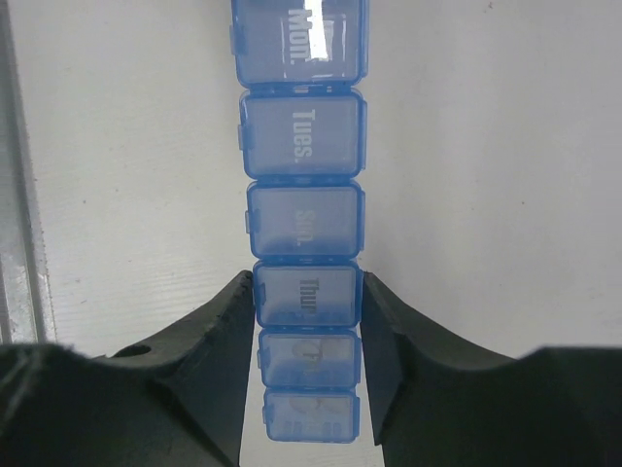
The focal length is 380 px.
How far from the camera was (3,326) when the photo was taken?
31.5 centimetres

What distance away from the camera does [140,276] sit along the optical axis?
312mm

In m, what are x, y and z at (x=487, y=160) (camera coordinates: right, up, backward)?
(0.145, 0.063, -0.312)

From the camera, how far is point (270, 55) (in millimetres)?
114

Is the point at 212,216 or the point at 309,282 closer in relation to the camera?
the point at 309,282

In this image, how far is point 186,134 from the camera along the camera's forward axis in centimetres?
31.7

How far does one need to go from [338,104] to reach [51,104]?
318 millimetres

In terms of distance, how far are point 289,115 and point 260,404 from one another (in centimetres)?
25.7

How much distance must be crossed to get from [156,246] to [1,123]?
175mm

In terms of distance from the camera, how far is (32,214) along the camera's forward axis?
0.317m

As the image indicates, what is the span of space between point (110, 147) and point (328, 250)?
27.1 cm

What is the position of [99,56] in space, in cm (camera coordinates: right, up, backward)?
(-18.4, 15.4, -32.3)

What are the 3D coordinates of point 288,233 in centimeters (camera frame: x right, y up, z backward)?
(-0.8, 0.1, -12.8)

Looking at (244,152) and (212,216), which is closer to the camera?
(244,152)

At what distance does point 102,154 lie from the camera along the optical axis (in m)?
0.318

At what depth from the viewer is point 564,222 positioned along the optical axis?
1.012 feet

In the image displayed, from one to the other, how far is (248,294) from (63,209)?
0.877 feet

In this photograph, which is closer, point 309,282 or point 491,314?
point 309,282

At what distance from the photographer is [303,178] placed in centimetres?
12.3

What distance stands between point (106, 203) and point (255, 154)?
0.248 metres

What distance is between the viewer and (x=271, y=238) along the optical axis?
0.129 m
